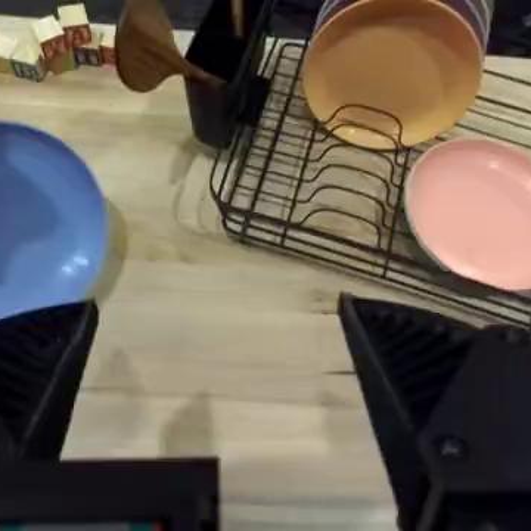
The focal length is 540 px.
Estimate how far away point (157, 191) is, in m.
0.591
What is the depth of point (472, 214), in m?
0.573
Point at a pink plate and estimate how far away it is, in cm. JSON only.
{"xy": [491, 214], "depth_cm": 57.5}
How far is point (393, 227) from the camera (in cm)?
58.6
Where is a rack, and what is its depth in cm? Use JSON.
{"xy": [391, 221], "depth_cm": 59.4}
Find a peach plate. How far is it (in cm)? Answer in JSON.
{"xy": [390, 67], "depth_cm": 56.4}
